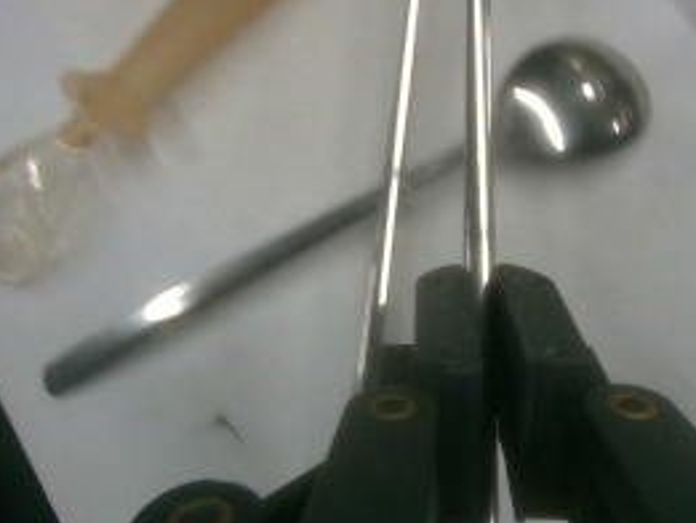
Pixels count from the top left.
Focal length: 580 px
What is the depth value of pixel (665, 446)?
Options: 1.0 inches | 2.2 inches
2.2 inches
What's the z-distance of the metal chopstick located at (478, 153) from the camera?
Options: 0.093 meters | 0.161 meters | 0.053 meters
0.161 meters
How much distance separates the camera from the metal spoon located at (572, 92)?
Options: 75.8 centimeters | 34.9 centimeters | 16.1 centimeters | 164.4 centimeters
16.1 centimeters
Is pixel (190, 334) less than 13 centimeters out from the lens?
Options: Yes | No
No
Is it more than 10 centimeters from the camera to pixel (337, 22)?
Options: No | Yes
Yes
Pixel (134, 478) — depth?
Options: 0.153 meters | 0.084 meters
0.153 meters
